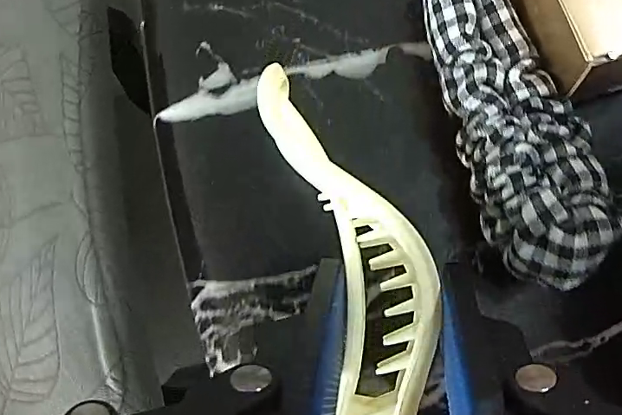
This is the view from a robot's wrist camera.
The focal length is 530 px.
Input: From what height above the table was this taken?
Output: 13.8 cm
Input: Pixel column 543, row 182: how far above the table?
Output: 2.5 cm
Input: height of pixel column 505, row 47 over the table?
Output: 2.1 cm
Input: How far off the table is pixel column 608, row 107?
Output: 0.0 cm
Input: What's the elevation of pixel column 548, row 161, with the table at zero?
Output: 2.3 cm
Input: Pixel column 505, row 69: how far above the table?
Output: 1.9 cm
